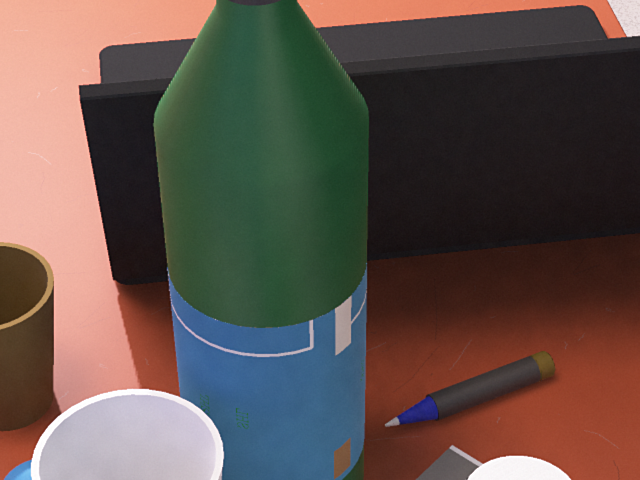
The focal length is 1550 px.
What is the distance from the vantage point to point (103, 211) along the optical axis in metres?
0.806

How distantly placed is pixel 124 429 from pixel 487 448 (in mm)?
207

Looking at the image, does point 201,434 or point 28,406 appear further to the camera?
point 28,406

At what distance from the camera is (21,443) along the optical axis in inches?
31.83

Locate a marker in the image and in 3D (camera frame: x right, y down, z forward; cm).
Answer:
(479, 389), at (8.4, 7.9, 81.7)

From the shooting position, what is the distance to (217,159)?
60.0 centimetres

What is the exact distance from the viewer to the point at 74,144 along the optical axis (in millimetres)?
1003

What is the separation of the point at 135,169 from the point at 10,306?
11.7cm

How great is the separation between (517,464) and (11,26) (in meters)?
0.786

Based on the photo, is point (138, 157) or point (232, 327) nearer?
point (232, 327)

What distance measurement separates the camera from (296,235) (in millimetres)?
620

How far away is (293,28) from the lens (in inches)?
23.31

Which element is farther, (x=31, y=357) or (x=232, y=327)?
(x=31, y=357)

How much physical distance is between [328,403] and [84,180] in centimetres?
33.8

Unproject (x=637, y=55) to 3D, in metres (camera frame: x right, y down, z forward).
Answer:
(0.149, -0.087, 0.726)

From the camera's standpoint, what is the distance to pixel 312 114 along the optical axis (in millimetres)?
600

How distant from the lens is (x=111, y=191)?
78.5 centimetres

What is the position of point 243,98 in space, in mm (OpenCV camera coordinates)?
(-29, -54, 592)
